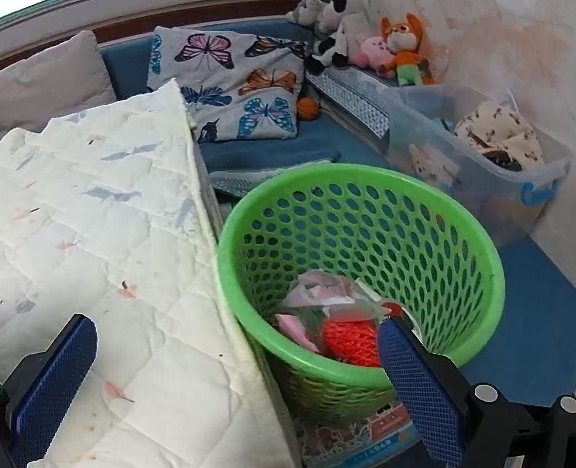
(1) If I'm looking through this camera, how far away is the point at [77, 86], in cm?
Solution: 101.9
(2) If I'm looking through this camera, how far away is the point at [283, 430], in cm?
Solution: 19.9
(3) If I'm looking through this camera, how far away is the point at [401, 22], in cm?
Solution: 102.7
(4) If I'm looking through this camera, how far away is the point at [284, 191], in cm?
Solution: 39.0
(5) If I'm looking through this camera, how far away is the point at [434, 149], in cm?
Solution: 72.2
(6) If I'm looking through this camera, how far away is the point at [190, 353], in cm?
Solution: 23.8
